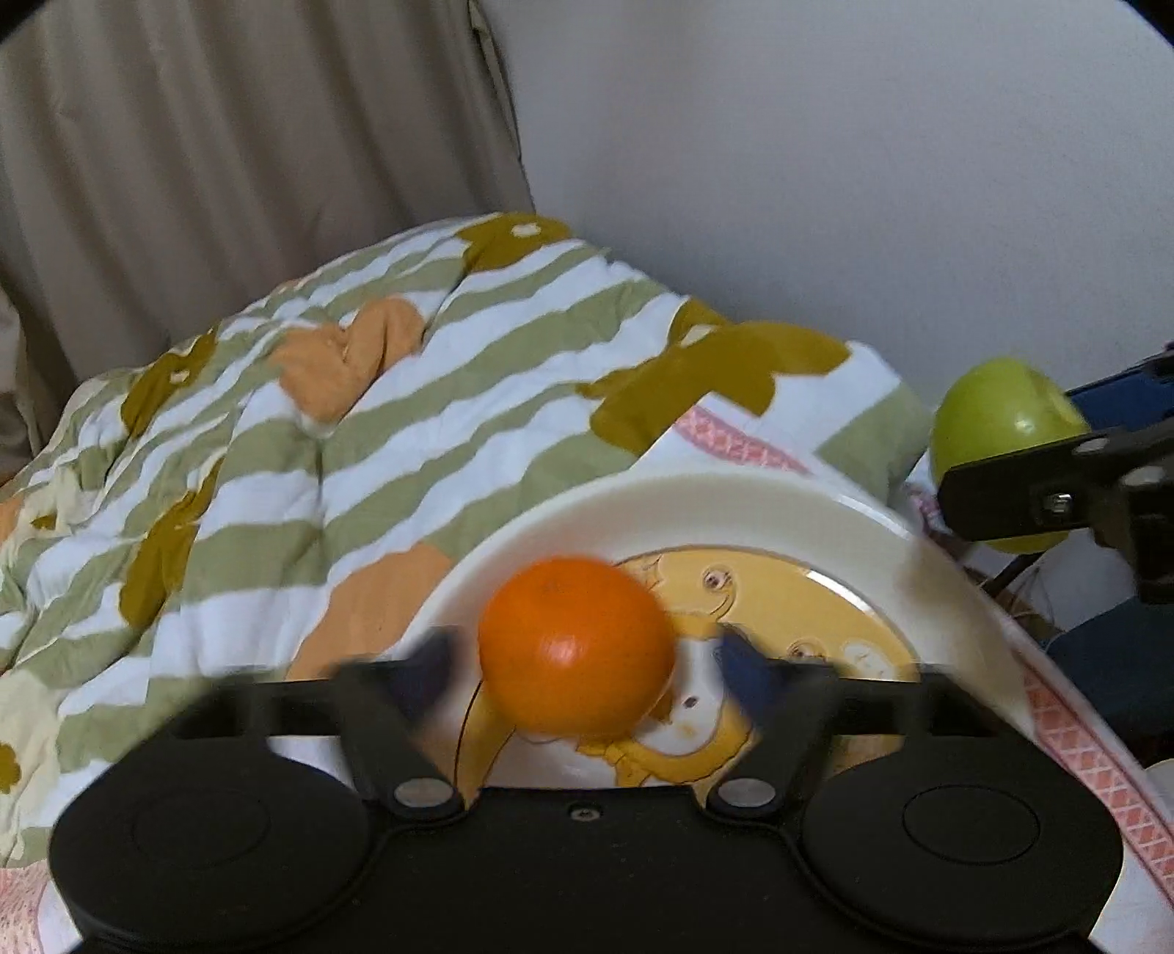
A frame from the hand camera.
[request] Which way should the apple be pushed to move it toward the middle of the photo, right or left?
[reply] Left
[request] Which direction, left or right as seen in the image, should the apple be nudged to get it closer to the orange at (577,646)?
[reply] Left
